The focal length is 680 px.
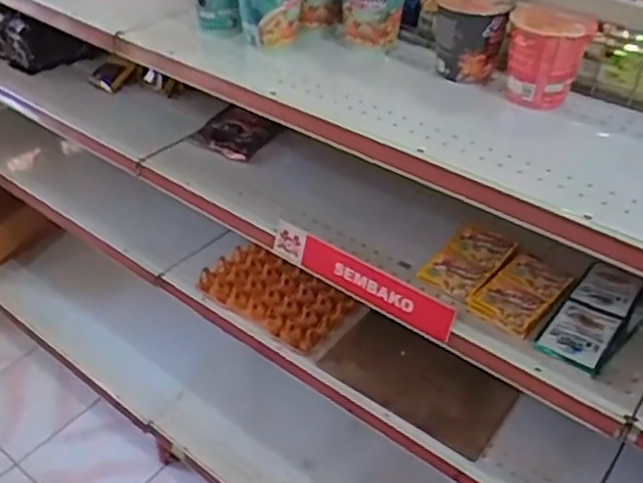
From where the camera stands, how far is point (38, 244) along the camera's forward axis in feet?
5.891

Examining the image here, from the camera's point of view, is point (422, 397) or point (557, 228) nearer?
point (557, 228)

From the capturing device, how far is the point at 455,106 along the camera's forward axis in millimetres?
929

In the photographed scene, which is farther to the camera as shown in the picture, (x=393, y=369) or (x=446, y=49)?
(x=393, y=369)

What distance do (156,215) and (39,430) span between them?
862 mm

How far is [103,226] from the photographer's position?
1.466m

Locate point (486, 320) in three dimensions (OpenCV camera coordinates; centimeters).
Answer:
(22.3, 10.7, 91.6)

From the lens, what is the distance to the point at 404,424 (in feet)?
3.656

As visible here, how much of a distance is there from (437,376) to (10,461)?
3.688 ft

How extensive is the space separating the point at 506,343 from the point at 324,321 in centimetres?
42.3

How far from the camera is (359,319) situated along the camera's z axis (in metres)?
1.258

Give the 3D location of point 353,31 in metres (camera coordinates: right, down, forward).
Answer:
(0.048, -0.318, 1.026)

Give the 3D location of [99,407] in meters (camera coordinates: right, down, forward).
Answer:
(-0.594, 0.442, 1.805)

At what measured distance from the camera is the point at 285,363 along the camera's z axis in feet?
4.063

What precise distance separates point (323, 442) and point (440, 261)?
81.0cm

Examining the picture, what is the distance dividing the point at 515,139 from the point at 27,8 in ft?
2.816

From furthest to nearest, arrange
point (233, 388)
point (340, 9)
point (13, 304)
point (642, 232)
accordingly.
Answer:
point (13, 304), point (233, 388), point (340, 9), point (642, 232)

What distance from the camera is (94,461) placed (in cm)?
169.7

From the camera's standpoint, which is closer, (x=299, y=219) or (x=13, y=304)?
(x=299, y=219)

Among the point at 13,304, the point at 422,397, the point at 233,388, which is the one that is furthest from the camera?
the point at 13,304

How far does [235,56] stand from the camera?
1011mm

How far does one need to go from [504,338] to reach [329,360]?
1.331 ft

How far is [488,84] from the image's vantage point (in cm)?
96.5
